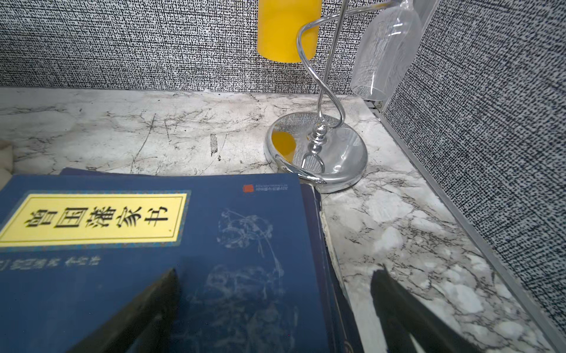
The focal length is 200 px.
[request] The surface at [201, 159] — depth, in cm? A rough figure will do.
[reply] The camera is 27 cm from the surface at [201, 159].
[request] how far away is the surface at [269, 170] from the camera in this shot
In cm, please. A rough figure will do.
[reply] Around 27 cm.
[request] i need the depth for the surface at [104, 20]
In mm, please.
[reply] Depth: 347 mm.
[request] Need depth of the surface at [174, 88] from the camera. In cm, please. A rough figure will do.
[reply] 42 cm or so.
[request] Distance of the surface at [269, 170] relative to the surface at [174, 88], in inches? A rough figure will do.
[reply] I get 12 in.
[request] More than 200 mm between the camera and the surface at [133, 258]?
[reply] No
